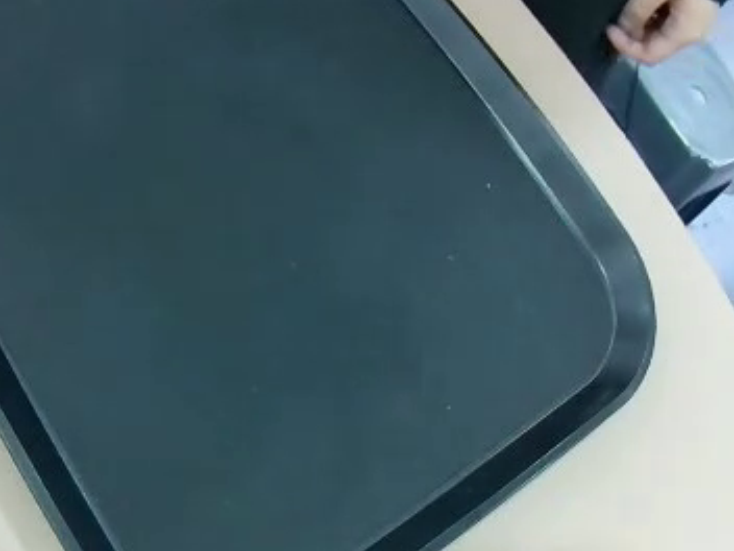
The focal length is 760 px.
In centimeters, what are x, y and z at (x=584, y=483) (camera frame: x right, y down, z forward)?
(9.2, 8.3, 29.3)

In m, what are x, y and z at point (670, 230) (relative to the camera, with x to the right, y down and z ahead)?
(0.157, -0.026, 0.368)

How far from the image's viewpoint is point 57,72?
0.286 m

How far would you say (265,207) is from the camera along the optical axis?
289 millimetres

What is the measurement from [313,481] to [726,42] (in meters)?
2.224

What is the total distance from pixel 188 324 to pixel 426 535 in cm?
11.2

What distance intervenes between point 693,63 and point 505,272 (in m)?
1.155

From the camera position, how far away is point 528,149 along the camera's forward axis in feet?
1.133

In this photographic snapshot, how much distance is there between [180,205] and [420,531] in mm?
149

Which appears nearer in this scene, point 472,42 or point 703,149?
point 472,42

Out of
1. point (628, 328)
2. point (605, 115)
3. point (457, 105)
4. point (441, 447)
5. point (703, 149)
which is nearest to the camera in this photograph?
point (441, 447)

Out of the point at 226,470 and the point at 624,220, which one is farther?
the point at 624,220

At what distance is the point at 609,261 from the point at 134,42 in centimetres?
23.1

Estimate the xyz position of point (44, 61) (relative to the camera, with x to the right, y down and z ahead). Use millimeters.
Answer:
(-131, -93, 286)

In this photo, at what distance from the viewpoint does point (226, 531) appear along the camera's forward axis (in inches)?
9.27

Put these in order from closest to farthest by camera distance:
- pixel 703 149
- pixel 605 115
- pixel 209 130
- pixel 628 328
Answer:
pixel 209 130 < pixel 628 328 < pixel 605 115 < pixel 703 149

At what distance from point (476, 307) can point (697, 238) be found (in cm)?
148.9

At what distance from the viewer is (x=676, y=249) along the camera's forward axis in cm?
36.4

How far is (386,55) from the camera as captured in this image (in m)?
0.343

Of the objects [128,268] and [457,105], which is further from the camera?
[457,105]

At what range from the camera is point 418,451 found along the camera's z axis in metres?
0.269

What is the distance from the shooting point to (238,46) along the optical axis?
31.8 centimetres

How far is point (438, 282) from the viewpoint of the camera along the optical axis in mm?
301
